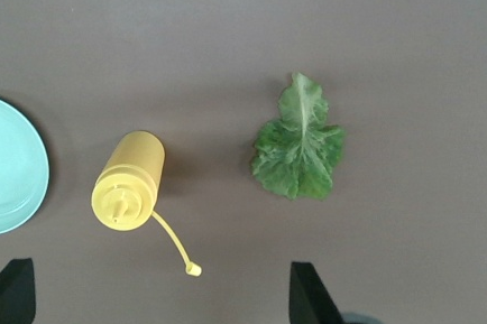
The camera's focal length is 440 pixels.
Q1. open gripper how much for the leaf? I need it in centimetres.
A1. 10.9

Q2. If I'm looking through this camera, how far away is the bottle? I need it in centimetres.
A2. 41.6

